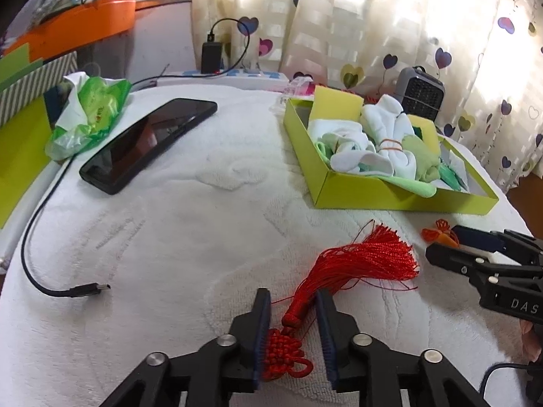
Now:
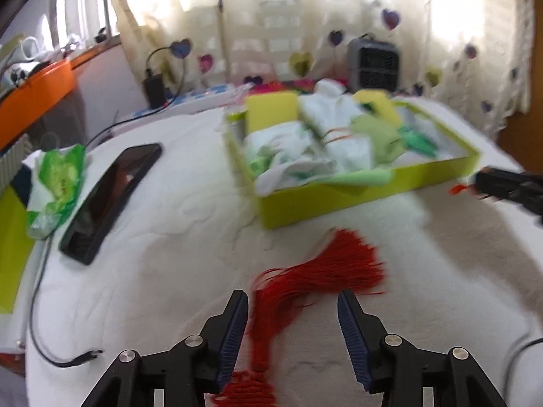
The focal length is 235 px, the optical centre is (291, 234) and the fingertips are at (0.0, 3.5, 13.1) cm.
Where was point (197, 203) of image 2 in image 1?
[248, 166]
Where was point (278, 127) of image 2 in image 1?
[342, 122]
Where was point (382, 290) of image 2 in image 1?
[413, 286]
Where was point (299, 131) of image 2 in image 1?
[361, 131]
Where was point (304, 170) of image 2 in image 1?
[368, 164]
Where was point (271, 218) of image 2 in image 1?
[325, 198]
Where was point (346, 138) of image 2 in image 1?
[398, 150]
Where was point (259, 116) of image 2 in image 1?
[325, 107]
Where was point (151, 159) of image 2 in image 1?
[203, 114]
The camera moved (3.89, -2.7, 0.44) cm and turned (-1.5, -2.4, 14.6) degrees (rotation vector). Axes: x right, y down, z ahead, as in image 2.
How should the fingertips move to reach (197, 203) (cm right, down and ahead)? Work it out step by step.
In image 1: (248, 166)
Lens distortion: too large to triangulate
Depth by eye ≈ 19.1 cm
Right of the camera ≈ -8.2 cm
Down from the camera ≈ -2.7 cm
From the fingertips = (right, down, depth) − fingertips = (-8.2, -2.7, 19.1) − (0.0, 3.5, 13.1) = (-8.2, -6.2, 6.0) cm
Between the fingers? no
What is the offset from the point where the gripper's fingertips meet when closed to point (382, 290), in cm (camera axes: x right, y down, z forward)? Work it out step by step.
In image 1: (413, 286)
Lens distortion: too large to triangulate
Depth by eye ≈ 14.5 cm
Right of the camera ≈ 6.1 cm
Down from the camera ≈ 3.7 cm
From the fingertips = (right, down, depth) − fingertips = (6.1, 3.7, 14.5) − (0.0, 3.5, 13.1) = (6.1, 0.2, 1.4) cm
Between the fingers? no
